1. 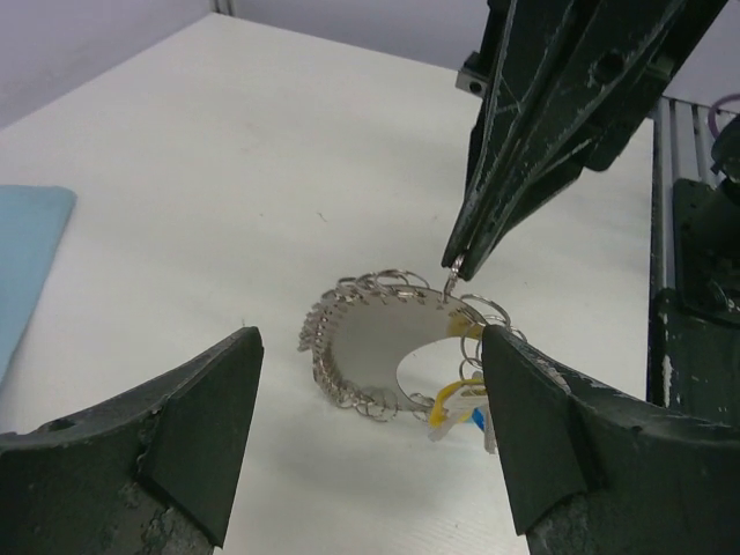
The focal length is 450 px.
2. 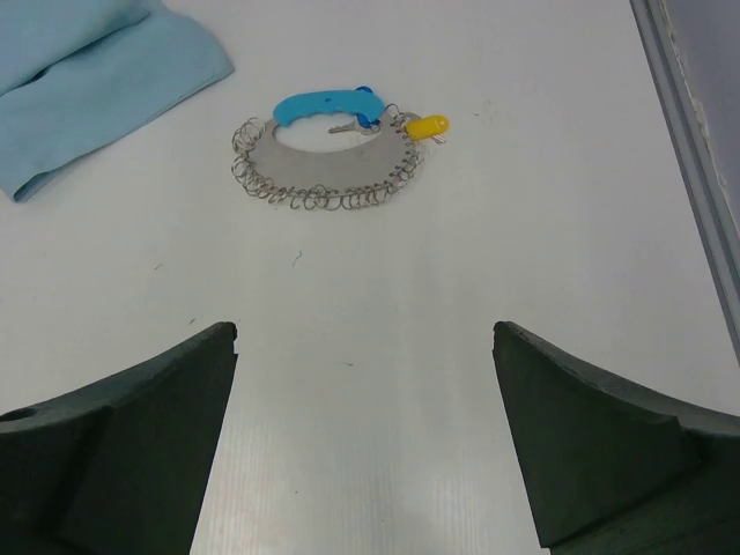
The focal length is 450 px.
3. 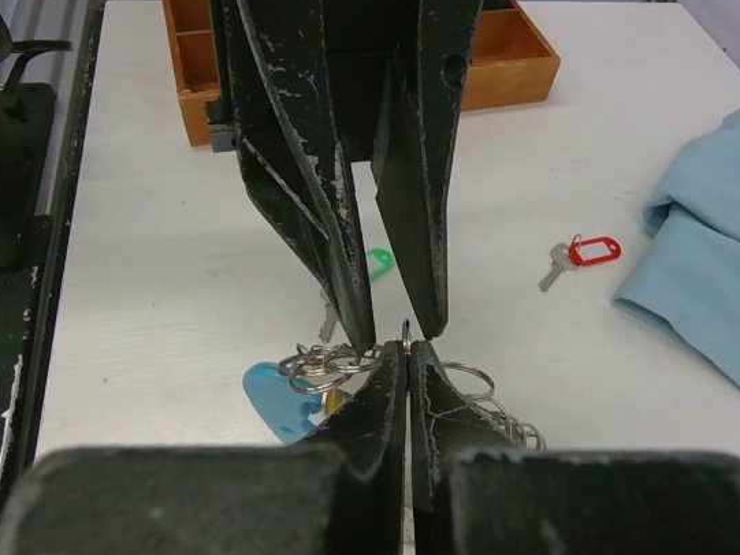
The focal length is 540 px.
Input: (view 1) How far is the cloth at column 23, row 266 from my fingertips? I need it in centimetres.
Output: 36.0 cm
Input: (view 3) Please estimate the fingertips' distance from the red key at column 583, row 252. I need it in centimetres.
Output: 31.4 cm
